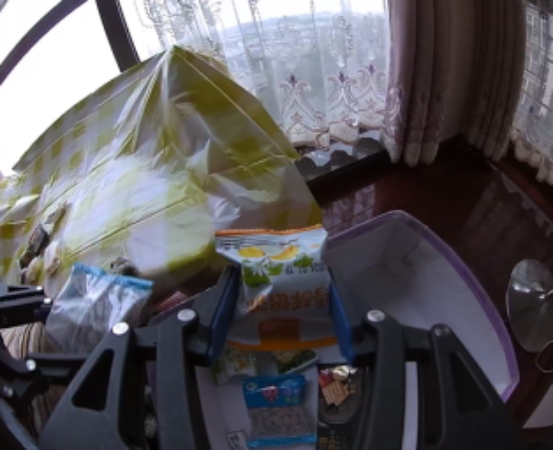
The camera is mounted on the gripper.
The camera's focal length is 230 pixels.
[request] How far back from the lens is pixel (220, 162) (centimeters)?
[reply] 24.9 cm
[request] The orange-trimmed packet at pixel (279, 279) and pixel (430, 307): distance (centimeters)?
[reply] 24.8 cm
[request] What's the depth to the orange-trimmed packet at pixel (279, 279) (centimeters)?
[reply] 10.0 cm
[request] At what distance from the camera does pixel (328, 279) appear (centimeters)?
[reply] 10.3 cm
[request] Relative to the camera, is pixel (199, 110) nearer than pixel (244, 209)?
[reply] no
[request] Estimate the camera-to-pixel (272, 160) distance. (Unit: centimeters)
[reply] 29.0 cm
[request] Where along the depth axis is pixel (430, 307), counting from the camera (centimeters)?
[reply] 23.3 cm
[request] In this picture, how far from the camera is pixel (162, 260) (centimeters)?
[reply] 21.4 cm
